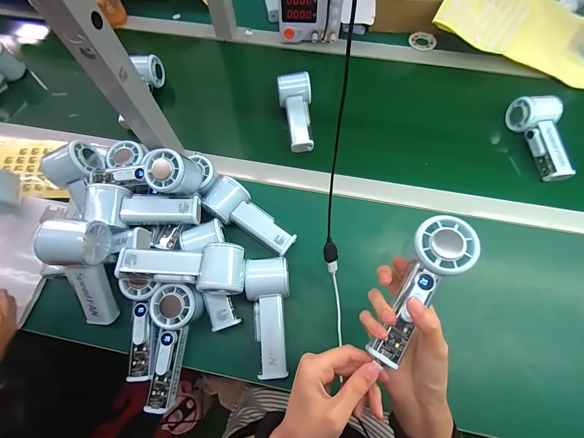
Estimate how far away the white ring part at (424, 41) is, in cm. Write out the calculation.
Endpoints: (408, 41), (436, 41)
Actual size: about 6.2 cm
Size in the image = 436 - 408 = 28 px
Focal length: about 290 px
Depth = focal length * actual size / size in the image = 290 * 6.2 / 28 = 64.2 cm
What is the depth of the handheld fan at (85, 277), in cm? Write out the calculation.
Endpoints: (89, 221), (90, 324)
Actual size: about 13.2 cm
Size in the image = sqrt((90 - 89)^2 + (324 - 221)^2) = 103 px
Depth = focal length * actual size / size in the image = 290 * 13.2 / 103 = 37.2 cm
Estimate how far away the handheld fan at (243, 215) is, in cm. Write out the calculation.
Endpoints: (211, 187), (288, 249)
Actual size: about 15.0 cm
Size in the image = sqrt((288 - 211)^2 + (249 - 187)^2) = 99 px
Depth = focal length * actual size / size in the image = 290 * 15.0 / 99 = 43.9 cm
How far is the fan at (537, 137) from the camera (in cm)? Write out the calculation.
Endpoints: (530, 96), (546, 181)
Actual size: about 14.8 cm
Size in the image = sqrt((546 - 530)^2 + (181 - 96)^2) = 86 px
Depth = focal length * actual size / size in the image = 290 * 14.8 / 86 = 49.9 cm
